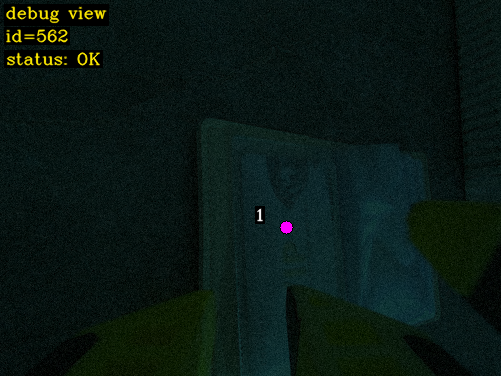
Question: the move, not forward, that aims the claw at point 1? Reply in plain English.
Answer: Shift it 1.5 centimetres right and 0.2 centimetres up.

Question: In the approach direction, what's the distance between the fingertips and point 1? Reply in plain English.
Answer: Still 4.0 centimetres.

